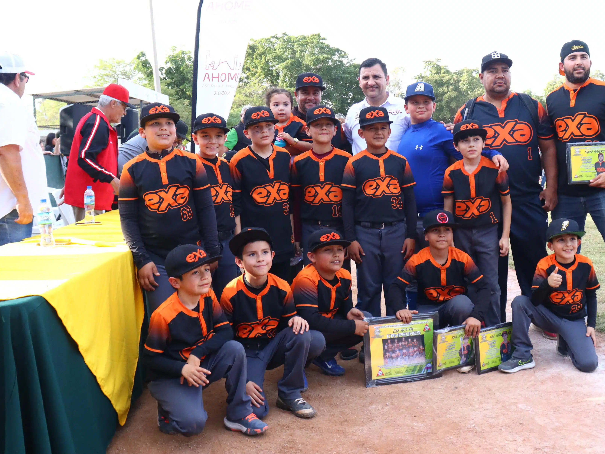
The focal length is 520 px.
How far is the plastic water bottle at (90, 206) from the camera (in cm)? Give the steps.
Endpoints: (89, 185), (89, 223)
Actual size ≈ 37.8 cm
Size in the image = 223 - 185 = 38 px
Depth = focal length × actual size / size in the image = 520 × 37.8 / 38 = 517.3 cm
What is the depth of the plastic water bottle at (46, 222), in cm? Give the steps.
Endpoints: (44, 198), (48, 246)
Actual size ≈ 34.6 cm
Size in the image = √((48 - 44)² + (246 - 198)²) = 48 px
Depth = focal length × actual size / size in the image = 520 × 34.6 / 48 = 374.8 cm
